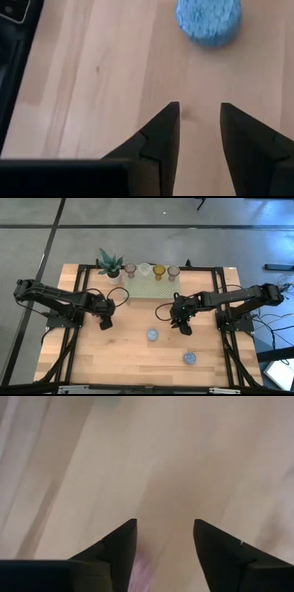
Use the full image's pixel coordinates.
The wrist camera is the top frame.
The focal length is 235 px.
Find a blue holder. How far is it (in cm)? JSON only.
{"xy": [208, 11], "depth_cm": 20.5}
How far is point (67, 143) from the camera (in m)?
0.257
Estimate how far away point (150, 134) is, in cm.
7.3
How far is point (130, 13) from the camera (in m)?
0.278
